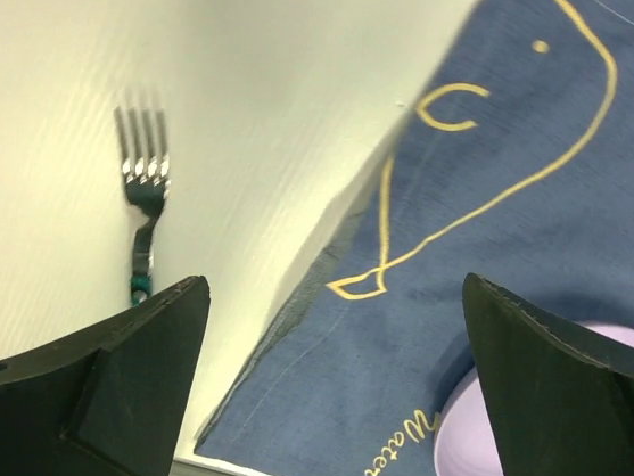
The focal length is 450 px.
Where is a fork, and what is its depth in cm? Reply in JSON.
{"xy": [141, 126], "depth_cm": 23.3}
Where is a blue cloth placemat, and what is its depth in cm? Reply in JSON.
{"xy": [536, 175], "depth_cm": 27.2}
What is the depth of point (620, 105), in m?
0.261
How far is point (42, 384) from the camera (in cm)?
6.7
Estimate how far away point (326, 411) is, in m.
0.328
